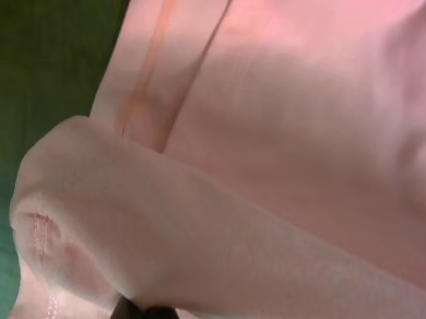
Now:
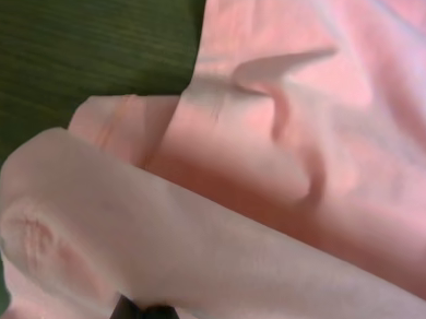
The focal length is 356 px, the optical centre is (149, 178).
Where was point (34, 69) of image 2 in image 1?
out of view
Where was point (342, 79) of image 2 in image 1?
out of view
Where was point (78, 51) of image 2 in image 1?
out of view
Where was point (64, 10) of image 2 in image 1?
out of view
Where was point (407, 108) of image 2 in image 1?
out of view
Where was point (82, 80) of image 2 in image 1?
out of view
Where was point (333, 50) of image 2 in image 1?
out of view
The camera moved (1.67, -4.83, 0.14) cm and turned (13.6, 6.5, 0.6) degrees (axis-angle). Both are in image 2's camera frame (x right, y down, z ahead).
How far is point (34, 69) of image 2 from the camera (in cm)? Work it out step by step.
Match in image 1: out of view, so can't triangulate
Depth ≈ 18.2 cm
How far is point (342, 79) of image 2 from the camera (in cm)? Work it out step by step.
Match in image 1: out of view, so can't triangulate
Depth ≈ 17.4 cm
